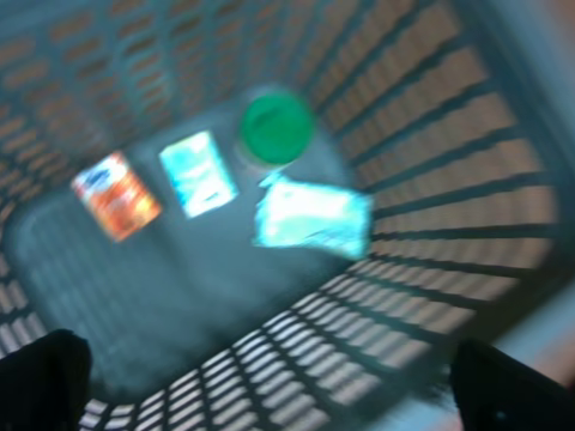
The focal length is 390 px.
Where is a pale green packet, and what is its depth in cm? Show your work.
Location: (312, 214)
Edge pixels: (258, 208), (370, 224)
Size in pixels = √((370 − 258)² + (224 − 208)²) = 113 px
True size ≈ 12.2 cm
Distance = focal length × true size ÷ size in pixels = 390 × 12.2 ÷ 113 = 42.1 cm
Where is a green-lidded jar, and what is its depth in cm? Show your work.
Location: (278, 120)
Edge pixels: (277, 92), (277, 169)
Size in pixels = 169 − 92 = 77 px
True size ≈ 7.3 cm
Distance = focal length × true size ÷ size in pixels = 390 × 7.3 ÷ 77 = 37.0 cm
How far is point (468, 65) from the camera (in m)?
0.256
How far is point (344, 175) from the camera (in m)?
0.449
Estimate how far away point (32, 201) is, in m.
0.387
